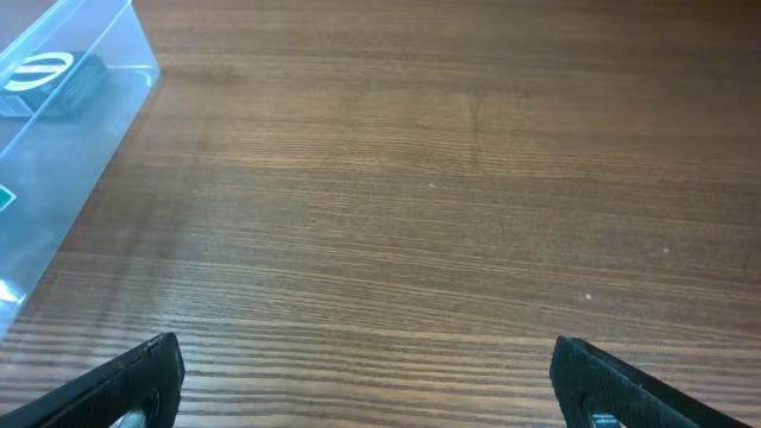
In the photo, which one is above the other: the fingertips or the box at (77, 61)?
the box at (77, 61)
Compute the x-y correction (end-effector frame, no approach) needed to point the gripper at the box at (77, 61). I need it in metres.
0.199 m to the left / 0.057 m up
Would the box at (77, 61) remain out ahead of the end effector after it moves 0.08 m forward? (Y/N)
Y
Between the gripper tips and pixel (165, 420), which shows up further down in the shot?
pixel (165, 420)
